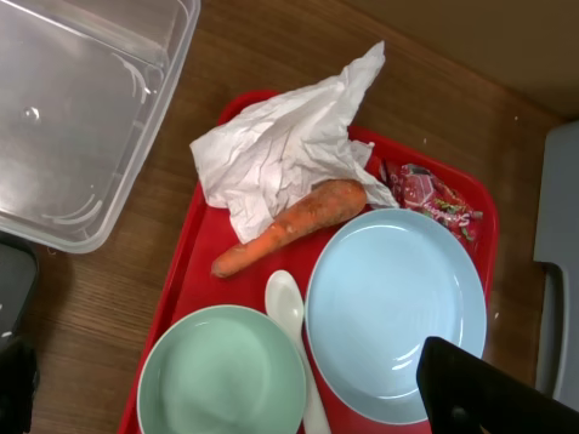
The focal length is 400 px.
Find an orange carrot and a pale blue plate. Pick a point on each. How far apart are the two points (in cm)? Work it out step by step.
Orange carrot: at (294, 223), depth: about 31.9 cm
Pale blue plate: at (395, 312), depth: about 36.2 cm
Offset in the image plane: about 12.9 cm
Depth offset = 36.2 - 31.9 = 4.3 cm
Total distance = sqrt(offset in the image plane^2 + depth offset^2) = sqrt(12.9^2 + 4.3^2) = 13.6 cm
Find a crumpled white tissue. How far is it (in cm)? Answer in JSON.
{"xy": [285, 138], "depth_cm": 32.7}
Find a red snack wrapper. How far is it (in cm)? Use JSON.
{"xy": [435, 193], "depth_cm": 38.5}
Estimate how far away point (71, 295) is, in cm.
29.8
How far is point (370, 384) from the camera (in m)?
0.34
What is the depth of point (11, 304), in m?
0.28
